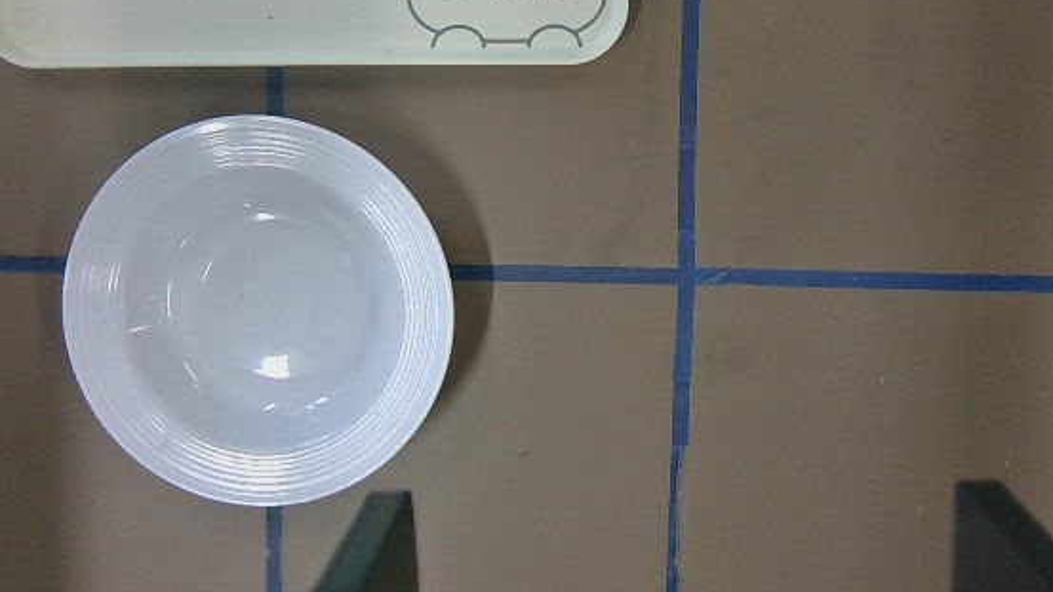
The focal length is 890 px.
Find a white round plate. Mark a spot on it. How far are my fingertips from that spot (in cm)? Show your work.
Where the fingertips would meet: at (678, 505), depth ≈ 16.0 cm
White round plate: at (259, 290), depth ≈ 52.4 cm
Forward = object depth - fingertip depth = 52.4 - 16.0 = 36.4 cm
Right of the fingertips ≈ -22.1 cm
Down from the fingertips ≈ 0.4 cm
Distance = sqrt(forward^2 + right^2 + down^2) = sqrt(36.4^2 + (-22.1)^2 + 0.4^2) = 42.6 cm
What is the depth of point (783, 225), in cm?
52.0
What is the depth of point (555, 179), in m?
0.52
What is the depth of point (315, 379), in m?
0.53
